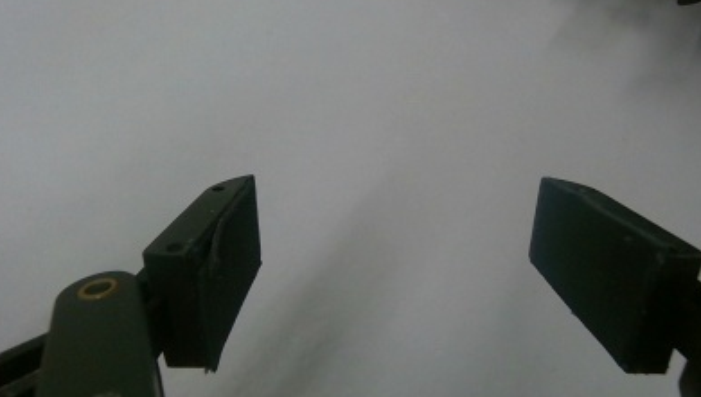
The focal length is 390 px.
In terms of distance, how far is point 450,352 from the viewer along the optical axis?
14.6 centimetres

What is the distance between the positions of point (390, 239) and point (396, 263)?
0.01 meters

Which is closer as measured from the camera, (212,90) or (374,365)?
(374,365)

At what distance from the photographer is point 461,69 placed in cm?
22.2

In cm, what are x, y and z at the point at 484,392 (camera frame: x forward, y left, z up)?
(14.1, -4.9, -7.1)

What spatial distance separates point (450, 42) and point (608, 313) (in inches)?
7.70

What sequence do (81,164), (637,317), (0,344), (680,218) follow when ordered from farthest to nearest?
(680,218) → (81,164) → (0,344) → (637,317)

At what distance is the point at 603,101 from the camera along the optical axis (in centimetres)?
22.2

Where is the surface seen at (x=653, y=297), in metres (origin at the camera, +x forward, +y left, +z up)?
(0.067, -0.053, -0.017)

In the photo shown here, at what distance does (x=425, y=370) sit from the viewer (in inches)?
5.60

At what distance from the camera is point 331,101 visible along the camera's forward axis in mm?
198

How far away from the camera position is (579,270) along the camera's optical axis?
8.4 cm

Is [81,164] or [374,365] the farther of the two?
[81,164]

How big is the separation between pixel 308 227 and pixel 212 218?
87 millimetres

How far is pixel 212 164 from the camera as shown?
17.2 cm

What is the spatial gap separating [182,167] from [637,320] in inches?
6.44

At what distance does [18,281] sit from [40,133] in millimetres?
67

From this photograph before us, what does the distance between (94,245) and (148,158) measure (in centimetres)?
4.2

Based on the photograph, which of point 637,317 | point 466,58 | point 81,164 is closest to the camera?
point 637,317

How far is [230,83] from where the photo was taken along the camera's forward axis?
0.20 metres

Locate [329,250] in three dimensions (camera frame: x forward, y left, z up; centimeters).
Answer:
(16.0, 0.8, -2.1)

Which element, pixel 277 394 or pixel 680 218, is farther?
pixel 680 218

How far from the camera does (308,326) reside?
0.14 metres
